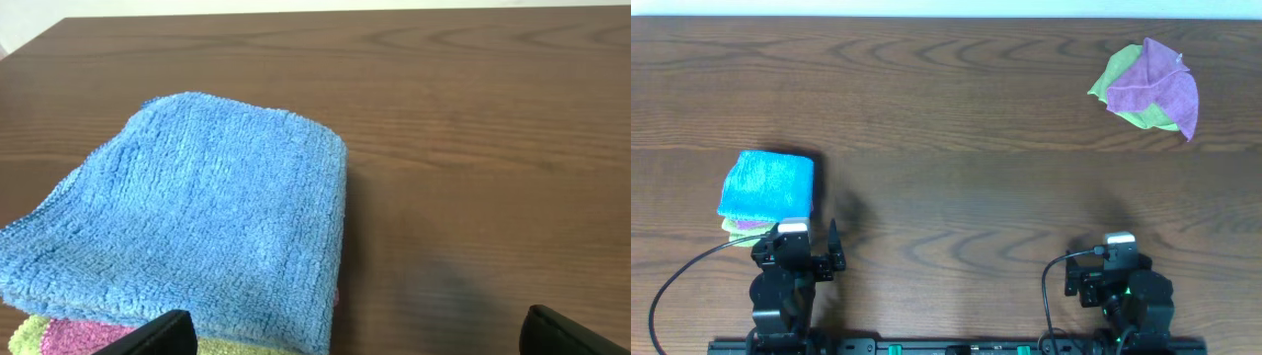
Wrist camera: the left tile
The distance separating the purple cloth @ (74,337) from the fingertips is 0.15 m.
